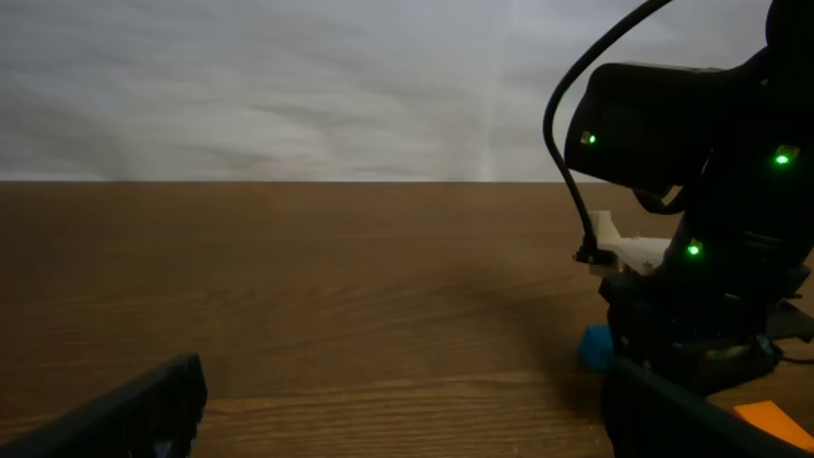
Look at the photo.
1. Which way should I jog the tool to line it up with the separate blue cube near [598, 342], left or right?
Right.
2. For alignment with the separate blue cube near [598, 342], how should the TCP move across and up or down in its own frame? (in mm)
150 millimeters right / 156 millimeters down.
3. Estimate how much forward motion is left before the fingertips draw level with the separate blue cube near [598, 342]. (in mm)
Approx. 196 millimeters.
